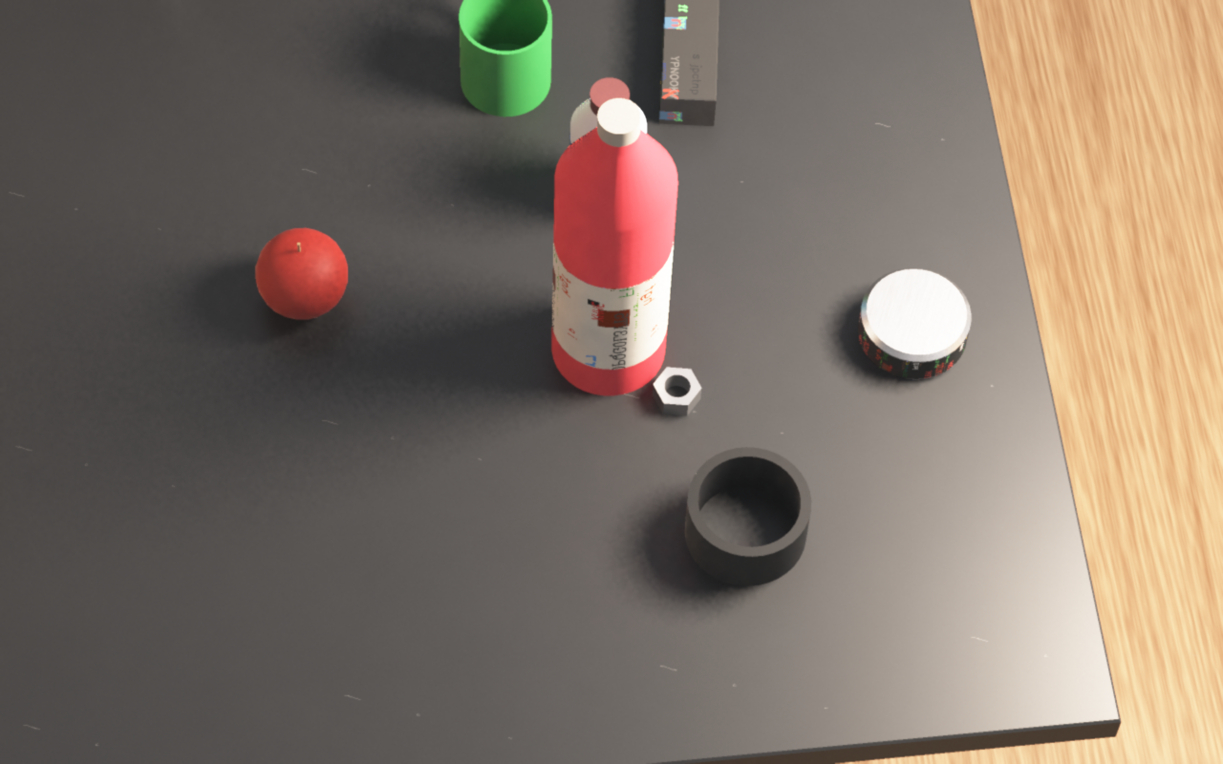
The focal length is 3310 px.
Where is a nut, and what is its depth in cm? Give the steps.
Pixel: (679, 380)
Edges: (652, 389), (700, 393)
Size in the image = sqrt((700 - 652)**2 + (393 - 389)**2) = 48 px
Real size ~ 3.6 cm
Depth = focal length * real size / size in the image = 3310 * 3.6 / 48 = 248.2 cm
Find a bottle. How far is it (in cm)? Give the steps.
Pixel: (612, 254)
Edges: (553, 245), (671, 248)
Size in the image = sqrt((671 - 553)**2 + (248 - 245)**2) = 118 px
Real size ~ 8.6 cm
Depth = focal length * real size / size in the image = 3310 * 8.6 / 118 = 241.2 cm
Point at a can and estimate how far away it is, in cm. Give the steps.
Pixel: (913, 323)
Edges: (903, 378), (925, 269)
Size in the image = sqrt((925 - 903)**2 + (378 - 269)**2) = 111 px
Real size ~ 8.8 cm
Depth = focal length * real size / size in the image = 3310 * 8.8 / 111 = 262.4 cm
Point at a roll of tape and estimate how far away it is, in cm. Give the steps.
Pixel: (756, 476)
Edges: (740, 584), (755, 448)
Size in the image = sqrt((755 - 740)**2 + (584 - 448)**2) = 137 px
Real size ~ 10.2 cm
Depth = focal length * real size / size in the image = 3310 * 10.2 / 137 = 246.4 cm
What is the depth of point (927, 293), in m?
2.554
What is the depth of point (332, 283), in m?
2.528
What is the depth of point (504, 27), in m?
2.683
